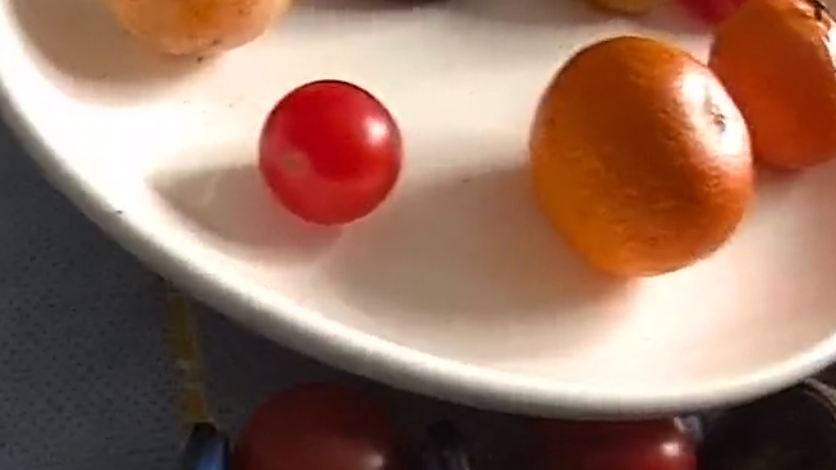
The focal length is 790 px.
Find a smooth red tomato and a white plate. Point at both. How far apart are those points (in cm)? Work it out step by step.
Smooth red tomato: pixel (327, 143), depth ≈ 13.8 cm
White plate: pixel (448, 293), depth ≈ 14.8 cm
Offset in the image plane ≈ 3.5 cm
Depth offset = 14.8 − 13.8 = 1.0 cm
Distance = √(offset in the image plane² + depth offset²) = √(3.5² + 1.0²) = 3.6 cm
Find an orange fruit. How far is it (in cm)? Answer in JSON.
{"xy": [639, 148], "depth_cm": 12.9}
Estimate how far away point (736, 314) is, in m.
0.149
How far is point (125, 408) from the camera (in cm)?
14.2
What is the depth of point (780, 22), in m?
0.161
